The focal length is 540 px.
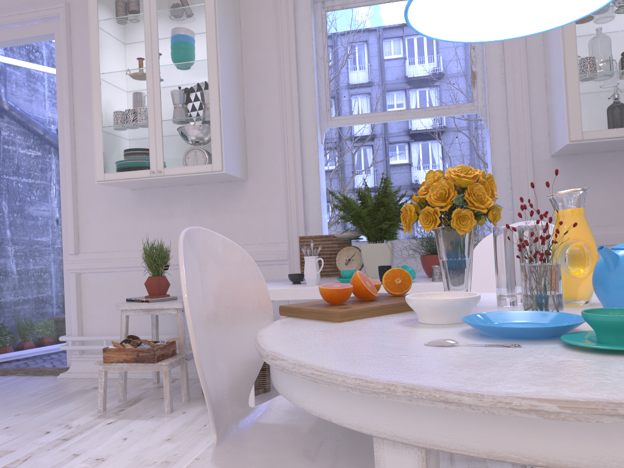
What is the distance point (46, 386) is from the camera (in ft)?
11.1

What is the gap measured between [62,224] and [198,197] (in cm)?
106

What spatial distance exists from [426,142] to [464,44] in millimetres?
3206

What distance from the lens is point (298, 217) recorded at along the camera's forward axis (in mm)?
3352

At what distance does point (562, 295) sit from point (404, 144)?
5.64m

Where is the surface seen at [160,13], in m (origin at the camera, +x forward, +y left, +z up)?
(3.14, 0.88, 1.28)

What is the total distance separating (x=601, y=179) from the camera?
298 centimetres

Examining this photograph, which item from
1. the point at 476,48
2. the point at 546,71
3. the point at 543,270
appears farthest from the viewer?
the point at 476,48

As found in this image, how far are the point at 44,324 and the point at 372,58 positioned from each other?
337 centimetres

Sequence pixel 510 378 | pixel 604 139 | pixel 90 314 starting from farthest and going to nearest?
pixel 90 314 > pixel 604 139 > pixel 510 378

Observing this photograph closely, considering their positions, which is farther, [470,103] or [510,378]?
[470,103]

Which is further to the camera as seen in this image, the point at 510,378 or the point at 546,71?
the point at 546,71

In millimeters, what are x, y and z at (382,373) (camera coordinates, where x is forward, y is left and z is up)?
(665, -87, -172)

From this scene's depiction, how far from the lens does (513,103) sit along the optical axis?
309cm

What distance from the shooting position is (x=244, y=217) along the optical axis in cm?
343

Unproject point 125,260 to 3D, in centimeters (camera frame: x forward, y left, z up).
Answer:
(358, 124, -18)

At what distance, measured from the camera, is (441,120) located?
253 inches

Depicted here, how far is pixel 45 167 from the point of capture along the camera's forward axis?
15.0 feet

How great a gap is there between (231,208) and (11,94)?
7.65 feet

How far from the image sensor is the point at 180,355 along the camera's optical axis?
286cm

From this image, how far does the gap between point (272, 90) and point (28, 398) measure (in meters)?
2.33

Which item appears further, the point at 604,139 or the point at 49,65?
the point at 49,65

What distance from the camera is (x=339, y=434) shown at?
103 cm
